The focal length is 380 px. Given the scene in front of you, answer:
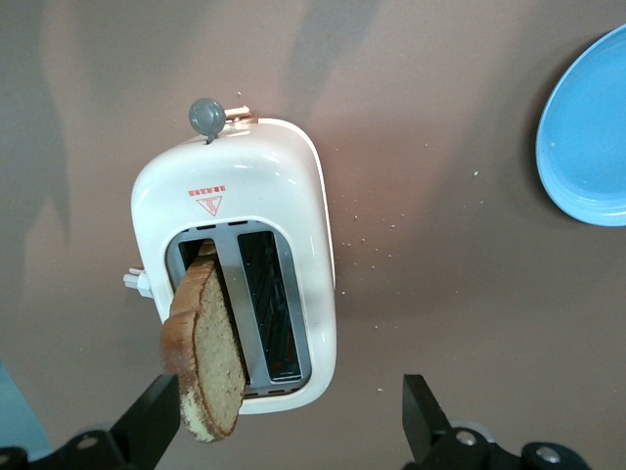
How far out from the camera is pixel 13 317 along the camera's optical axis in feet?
1.521

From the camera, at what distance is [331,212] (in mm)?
417

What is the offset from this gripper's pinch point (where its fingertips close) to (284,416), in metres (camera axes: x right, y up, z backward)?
(-0.034, -0.184, -0.360)

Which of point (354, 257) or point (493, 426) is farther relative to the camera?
point (493, 426)

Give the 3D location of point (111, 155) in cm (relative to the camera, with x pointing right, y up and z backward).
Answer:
(-21.3, 8.8, -39.3)

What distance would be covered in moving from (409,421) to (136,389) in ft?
1.567

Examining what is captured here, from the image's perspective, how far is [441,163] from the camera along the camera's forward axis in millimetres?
398

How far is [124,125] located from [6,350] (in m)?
0.341

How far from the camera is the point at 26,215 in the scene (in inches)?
16.38

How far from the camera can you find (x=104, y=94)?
371 mm

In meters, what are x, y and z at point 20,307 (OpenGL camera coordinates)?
(-0.362, -0.084, -0.459)

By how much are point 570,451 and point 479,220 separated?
0.355 m

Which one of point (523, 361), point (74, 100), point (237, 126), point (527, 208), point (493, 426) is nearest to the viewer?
point (237, 126)

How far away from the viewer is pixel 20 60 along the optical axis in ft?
1.181

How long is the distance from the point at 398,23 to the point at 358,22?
3.7cm

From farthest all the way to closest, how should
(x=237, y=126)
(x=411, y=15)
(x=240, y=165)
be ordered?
(x=411, y=15), (x=237, y=126), (x=240, y=165)

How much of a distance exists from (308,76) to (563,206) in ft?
0.964

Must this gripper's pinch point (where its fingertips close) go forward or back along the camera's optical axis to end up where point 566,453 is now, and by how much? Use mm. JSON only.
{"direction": "back", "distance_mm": 71}

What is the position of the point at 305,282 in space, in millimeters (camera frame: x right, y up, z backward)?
(-7, -30, -264)

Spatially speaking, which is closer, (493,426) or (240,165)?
(240,165)

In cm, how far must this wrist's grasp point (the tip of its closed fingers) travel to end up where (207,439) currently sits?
11.0

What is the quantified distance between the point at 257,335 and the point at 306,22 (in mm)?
284

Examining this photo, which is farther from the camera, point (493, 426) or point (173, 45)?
point (493, 426)

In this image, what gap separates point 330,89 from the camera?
37.2 centimetres

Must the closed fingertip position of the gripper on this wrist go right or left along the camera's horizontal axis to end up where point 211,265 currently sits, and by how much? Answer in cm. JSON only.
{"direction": "left", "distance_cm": 6.3}

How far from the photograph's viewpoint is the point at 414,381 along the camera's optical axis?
140mm

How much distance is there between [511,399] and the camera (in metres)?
0.517
